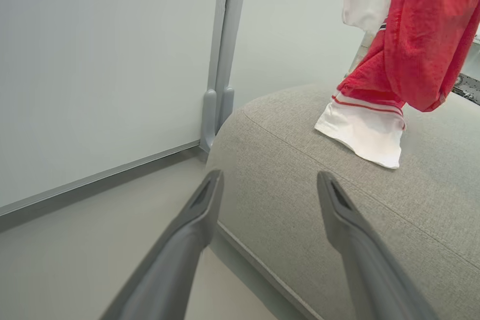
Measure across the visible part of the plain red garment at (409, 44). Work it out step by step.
True span ≈ 10.7 cm
Edge pixels: (379, 31), (461, 66)
Span in pixels = √((461 - 379)² + (66 - 31)²) = 89 px
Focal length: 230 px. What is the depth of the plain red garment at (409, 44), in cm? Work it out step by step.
Distance = focal length · true span / span in pixels = 230 · 10.7 / 89 = 27.7 cm
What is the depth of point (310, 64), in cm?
96.8
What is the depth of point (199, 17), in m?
0.501
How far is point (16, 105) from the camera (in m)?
0.342
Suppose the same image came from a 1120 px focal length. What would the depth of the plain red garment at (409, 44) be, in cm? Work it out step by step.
Distance = focal length · true span / span in pixels = 1120 · 10.7 / 89 = 134.7 cm
